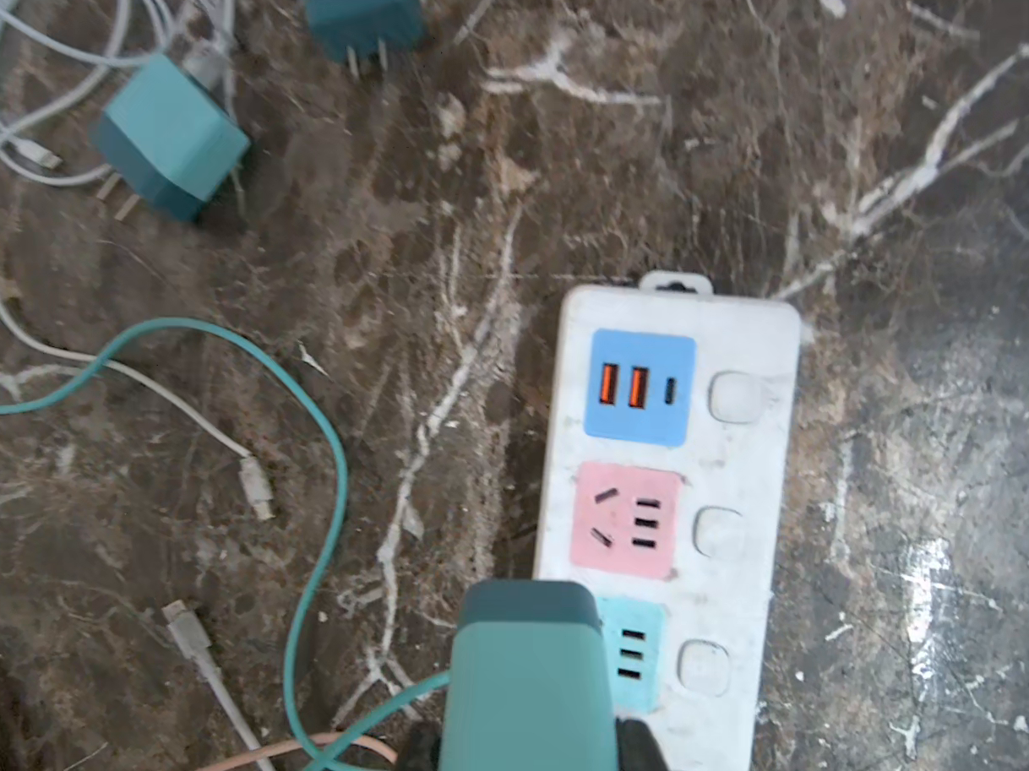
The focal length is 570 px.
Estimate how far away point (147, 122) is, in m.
0.222
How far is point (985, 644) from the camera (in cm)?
20.1
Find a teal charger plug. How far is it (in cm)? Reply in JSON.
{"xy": [526, 713], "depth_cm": 8.3}
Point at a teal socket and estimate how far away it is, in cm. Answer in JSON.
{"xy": [636, 654], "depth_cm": 19.1}
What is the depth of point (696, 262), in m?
0.216
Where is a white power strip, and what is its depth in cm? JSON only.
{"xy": [759, 464], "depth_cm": 18.4}
